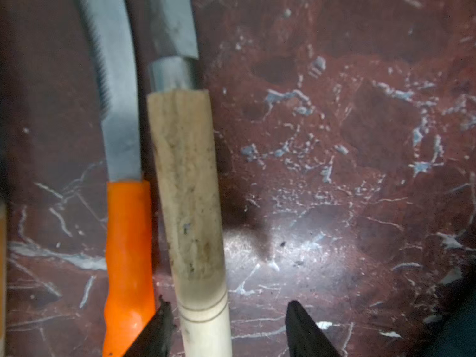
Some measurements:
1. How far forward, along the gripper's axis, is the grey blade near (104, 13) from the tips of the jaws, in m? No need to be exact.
0.02 meters along the approach axis.
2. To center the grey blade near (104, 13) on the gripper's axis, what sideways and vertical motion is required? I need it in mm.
Move the gripper 39 millimeters left and 104 millimeters up.
